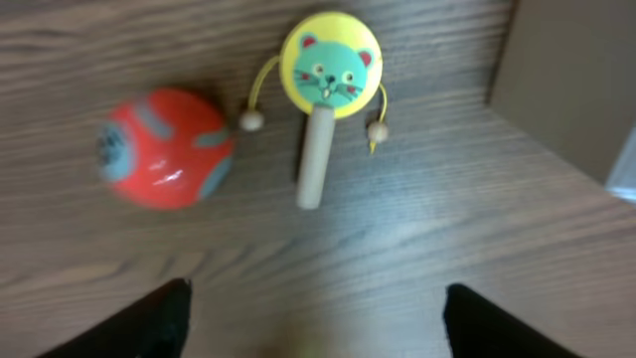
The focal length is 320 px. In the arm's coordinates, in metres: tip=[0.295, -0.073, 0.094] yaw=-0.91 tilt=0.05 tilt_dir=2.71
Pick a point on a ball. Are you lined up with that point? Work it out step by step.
Ball: at (166, 145)
Where the gripper would land: (327, 163)
Error right in the picture ≈ -0.067 m
Error up in the picture ≈ 0.024 m
Picture right, in the arm's axes = (cos(yaw), sin(yaw)) = (cos(-0.91), sin(-0.91)) = (0.614, -0.790)
Picture up, in the arm's axes = (-sin(yaw), cos(yaw)) = (0.790, 0.614)
Move = error right × picture right + error up × picture up = -0.067 × (0.614, -0.790) + 0.024 × (0.790, 0.614) = (-0.022, 0.068) m
Target = tip + move = (0.295, -0.073) + (-0.022, 0.068) = (0.273, -0.005) m
Length of the move = √((-0.022)² + 0.068²) = 0.071 m
Lined up (within 0.02 m)? 0.071 ≥ 0.02, so no
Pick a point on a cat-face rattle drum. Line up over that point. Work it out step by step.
Cat-face rattle drum: at (330, 59)
Where the gripper would land: (327, 163)
Error right in the picture ≈ 0.000 m
Error up in the picture ≈ 0.054 m
Picture right, in the arm's axes = (cos(yaw), sin(yaw)) = (cos(-0.91), sin(-0.91)) = (0.614, -0.790)
Picture up, in the arm's axes = (-sin(yaw), cos(yaw)) = (0.790, 0.614)
Move = error right × picture right + error up × picture up = 0.000 × (0.614, -0.790) + 0.054 × (0.790, 0.614) = (0.043, 0.033) m
Target = tip + move = (0.295, -0.073) + (0.043, 0.033) = (0.338, -0.040) m
Length of the move = √(0.043² + 0.033²) = 0.054 m
Lined up before the move (within 0.02 m)? 0.054 ≥ 0.02, so no
